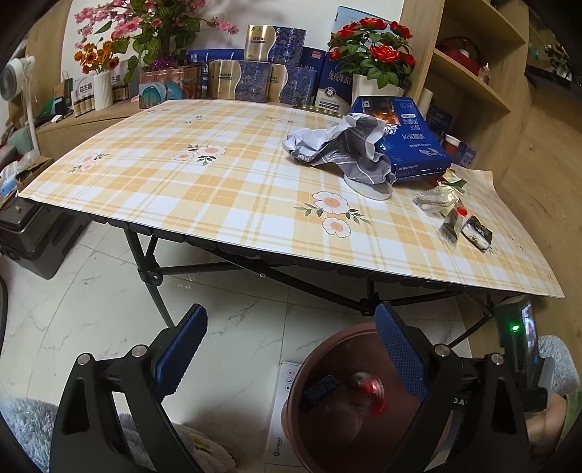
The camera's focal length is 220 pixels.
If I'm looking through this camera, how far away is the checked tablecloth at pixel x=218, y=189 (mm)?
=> 205 mm.
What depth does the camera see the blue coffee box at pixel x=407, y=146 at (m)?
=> 0.286 m.
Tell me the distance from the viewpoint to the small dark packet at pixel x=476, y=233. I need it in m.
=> 0.225 m.
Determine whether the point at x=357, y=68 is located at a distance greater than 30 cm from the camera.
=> Yes.
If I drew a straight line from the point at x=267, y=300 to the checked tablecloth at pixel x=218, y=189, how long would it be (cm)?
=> 53.3 cm.
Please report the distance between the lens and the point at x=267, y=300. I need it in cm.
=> 68.3 cm.
